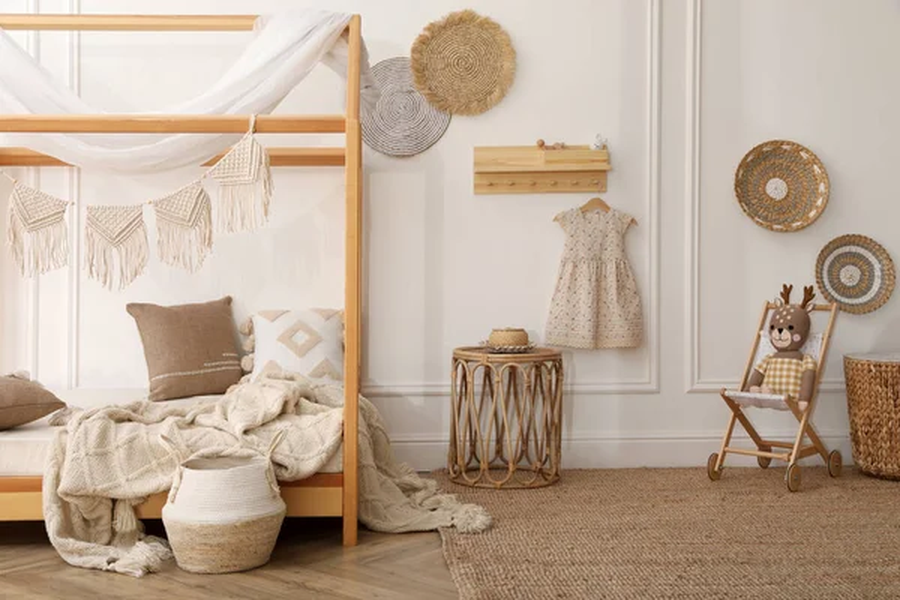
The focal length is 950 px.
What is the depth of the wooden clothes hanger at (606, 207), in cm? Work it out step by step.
Opposite edges: (580, 207), (637, 221)
Actual span: about 27.0 cm
Apparent span = sqrt((637 - 580)^2 + (221 - 207)^2) = 59 px
Depth = focal length * actual span / apparent span = 950 * 27.0 / 59 = 434.7 cm
